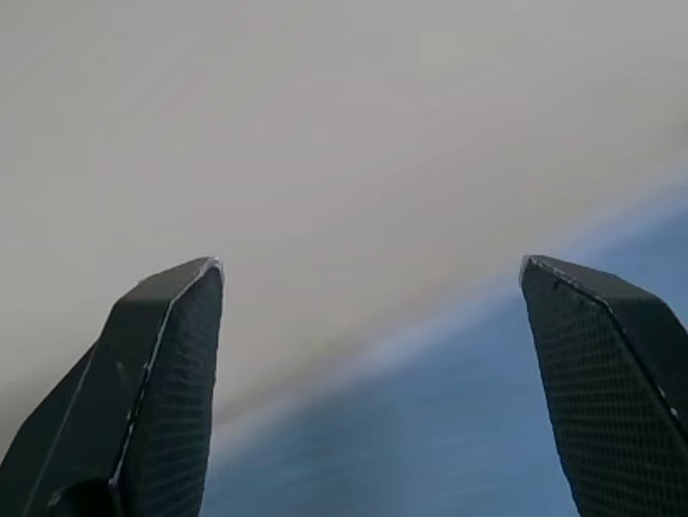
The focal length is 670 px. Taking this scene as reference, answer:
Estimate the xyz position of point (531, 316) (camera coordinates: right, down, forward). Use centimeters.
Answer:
(2.8, 0.9, 10.2)

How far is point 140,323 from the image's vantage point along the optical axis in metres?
0.073

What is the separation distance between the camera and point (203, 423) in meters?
0.085

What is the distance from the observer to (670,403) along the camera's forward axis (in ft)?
0.217

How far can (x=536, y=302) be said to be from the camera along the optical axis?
0.100m

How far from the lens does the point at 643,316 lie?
7.6 cm

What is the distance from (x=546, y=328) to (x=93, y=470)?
0.064m

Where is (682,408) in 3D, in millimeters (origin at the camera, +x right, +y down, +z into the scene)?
(33, 14, 66)

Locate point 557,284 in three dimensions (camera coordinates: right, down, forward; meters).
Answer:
(0.029, 0.003, 0.091)

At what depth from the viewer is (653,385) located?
68 mm

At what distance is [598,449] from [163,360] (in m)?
0.051

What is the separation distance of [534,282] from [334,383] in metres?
0.059

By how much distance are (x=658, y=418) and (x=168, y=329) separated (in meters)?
0.051

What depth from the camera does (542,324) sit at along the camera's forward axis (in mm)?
98

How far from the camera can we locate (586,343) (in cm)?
8.2

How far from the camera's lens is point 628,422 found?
72 mm
